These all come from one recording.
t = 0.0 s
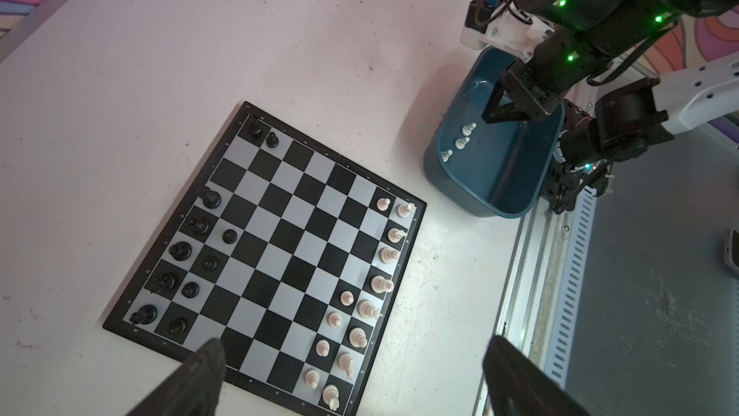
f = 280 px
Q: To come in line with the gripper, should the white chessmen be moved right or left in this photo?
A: right
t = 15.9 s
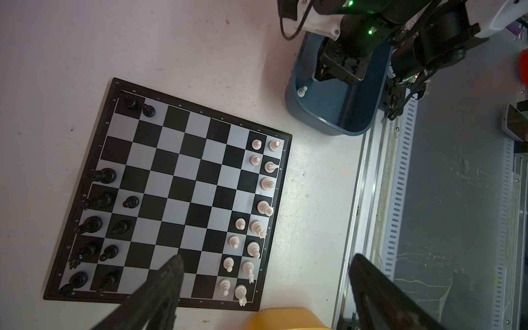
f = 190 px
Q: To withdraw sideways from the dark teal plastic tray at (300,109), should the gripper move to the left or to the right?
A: left
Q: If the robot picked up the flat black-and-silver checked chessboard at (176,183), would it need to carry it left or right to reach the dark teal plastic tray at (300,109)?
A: right
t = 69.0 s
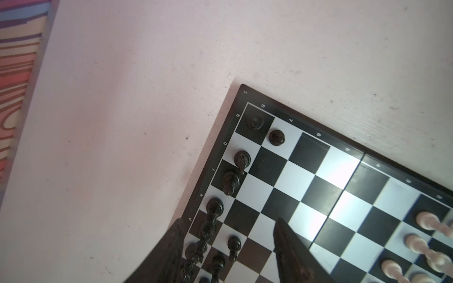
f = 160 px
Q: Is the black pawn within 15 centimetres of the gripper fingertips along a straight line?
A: yep
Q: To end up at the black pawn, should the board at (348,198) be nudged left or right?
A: left
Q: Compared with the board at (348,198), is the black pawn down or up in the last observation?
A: down
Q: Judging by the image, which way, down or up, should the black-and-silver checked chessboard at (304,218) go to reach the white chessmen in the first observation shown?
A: down
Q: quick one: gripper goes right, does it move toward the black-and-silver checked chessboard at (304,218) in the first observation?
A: nope
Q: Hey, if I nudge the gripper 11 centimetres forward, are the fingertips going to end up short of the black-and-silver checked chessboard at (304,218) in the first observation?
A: yep
